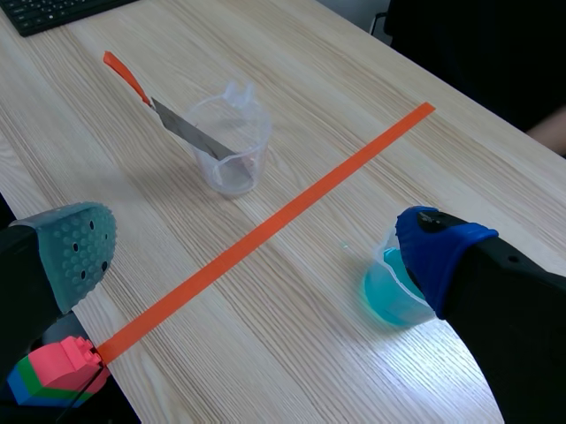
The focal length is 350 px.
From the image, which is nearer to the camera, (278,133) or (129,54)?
(278,133)

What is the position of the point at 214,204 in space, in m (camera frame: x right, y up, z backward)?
(-0.089, 0.007, -0.415)

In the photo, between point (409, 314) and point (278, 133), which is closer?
point (409, 314)

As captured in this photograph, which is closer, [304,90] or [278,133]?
[278,133]

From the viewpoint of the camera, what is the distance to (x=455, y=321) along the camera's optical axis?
0.284ft

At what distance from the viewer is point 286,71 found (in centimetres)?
54.4

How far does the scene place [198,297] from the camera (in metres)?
0.36

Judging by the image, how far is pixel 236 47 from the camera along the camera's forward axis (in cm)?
56.7

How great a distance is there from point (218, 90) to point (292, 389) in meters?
0.41

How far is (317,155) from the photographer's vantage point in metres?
0.46

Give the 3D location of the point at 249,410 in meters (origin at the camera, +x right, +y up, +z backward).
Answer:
(-0.035, -0.181, -0.310)

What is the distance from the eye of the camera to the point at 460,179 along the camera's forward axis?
458 mm

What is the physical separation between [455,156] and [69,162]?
20.05 inches

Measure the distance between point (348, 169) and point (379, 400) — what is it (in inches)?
10.55

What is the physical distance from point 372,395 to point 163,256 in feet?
0.84

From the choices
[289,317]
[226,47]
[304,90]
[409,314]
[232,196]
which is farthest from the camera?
[226,47]

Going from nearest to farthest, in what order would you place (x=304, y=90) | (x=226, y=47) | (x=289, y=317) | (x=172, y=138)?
(x=289, y=317)
(x=172, y=138)
(x=304, y=90)
(x=226, y=47)

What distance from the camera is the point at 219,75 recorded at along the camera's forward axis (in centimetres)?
53.0

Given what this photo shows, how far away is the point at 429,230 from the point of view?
0.315 ft

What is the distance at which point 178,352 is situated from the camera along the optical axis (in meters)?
0.33

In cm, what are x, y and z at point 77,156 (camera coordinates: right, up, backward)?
(-27.0, 6.8, -43.8)

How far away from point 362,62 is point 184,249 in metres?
0.41

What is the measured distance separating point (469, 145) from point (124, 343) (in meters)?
0.50
